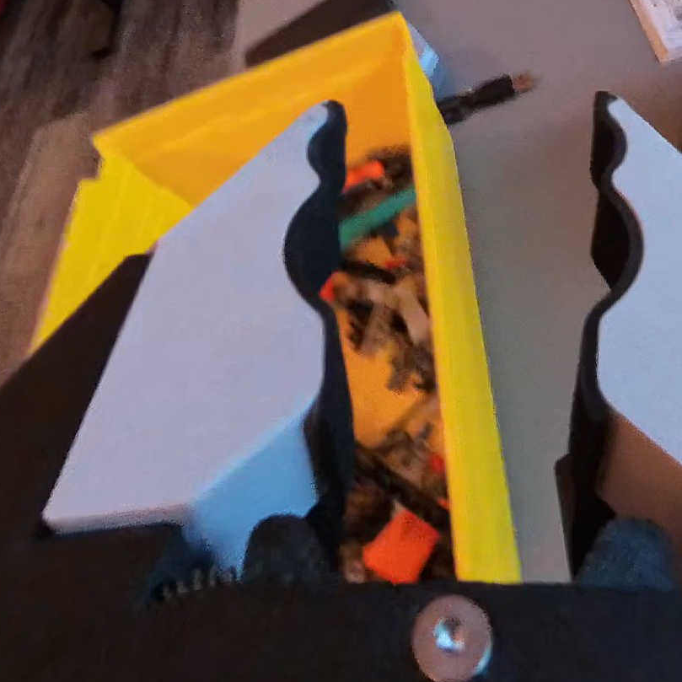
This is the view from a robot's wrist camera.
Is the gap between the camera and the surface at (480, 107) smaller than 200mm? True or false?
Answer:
False.
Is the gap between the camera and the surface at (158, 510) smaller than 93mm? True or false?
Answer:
True.
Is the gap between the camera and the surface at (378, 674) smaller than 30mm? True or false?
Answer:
False.
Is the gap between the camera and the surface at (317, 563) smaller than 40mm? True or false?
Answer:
False.
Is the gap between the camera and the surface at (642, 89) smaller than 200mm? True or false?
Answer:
False.
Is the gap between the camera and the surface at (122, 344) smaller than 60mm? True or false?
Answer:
False.
